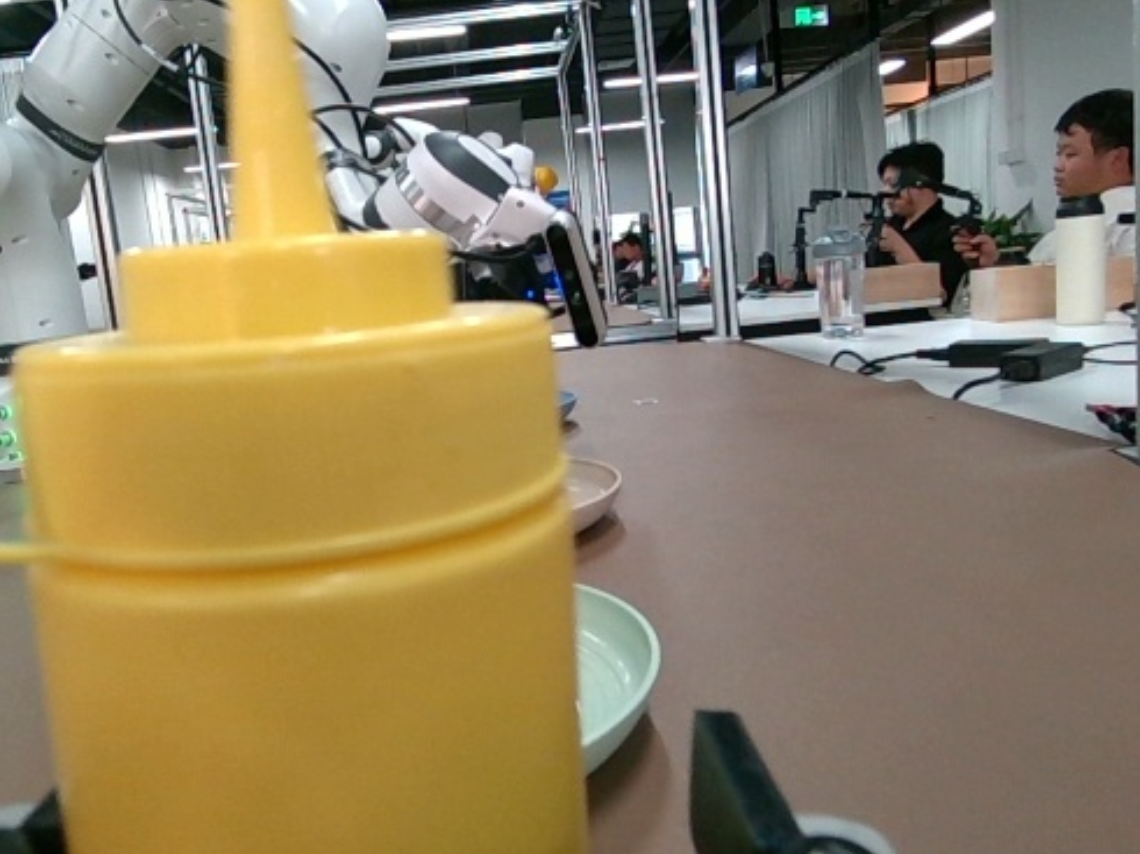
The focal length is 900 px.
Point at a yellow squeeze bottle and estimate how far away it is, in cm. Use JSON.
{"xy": [303, 596], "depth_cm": 8.8}
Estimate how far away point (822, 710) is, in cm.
32.8
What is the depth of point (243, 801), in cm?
9.1
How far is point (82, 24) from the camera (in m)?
0.909
